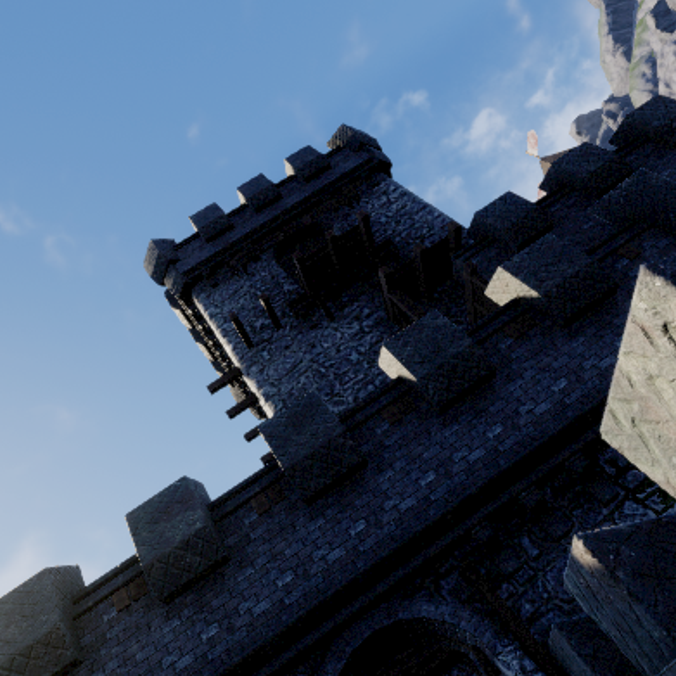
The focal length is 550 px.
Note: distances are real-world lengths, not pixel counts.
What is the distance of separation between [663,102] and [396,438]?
15046 millimetres

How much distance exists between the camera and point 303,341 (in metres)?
19.4

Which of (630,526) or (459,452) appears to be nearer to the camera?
(630,526)

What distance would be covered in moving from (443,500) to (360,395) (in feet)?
26.5

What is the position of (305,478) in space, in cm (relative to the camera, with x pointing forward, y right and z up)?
(989, -62, -255)

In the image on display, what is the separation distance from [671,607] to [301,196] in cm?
2192

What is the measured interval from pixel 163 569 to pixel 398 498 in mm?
4302

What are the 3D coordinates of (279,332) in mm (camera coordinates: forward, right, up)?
(19924, -2184, 158)

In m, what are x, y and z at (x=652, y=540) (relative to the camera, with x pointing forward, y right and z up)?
(4.34, 2.39, -1.56)

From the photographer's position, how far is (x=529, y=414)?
10.1m

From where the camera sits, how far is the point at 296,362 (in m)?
18.9

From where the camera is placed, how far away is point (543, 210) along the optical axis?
17.3 meters

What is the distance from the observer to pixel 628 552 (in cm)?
432

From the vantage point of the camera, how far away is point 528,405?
10238mm

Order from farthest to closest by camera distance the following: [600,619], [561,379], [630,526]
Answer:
[561,379], [600,619], [630,526]

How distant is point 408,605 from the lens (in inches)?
350

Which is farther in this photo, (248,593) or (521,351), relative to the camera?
(521,351)

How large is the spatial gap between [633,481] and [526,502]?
1836 millimetres

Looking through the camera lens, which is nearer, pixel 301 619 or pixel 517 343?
pixel 301 619

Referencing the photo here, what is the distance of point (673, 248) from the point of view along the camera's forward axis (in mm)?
11738

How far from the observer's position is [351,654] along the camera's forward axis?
8.65 meters

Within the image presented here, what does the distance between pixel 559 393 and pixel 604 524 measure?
91.8 inches

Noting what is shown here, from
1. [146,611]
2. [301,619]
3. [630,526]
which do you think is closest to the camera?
[630,526]
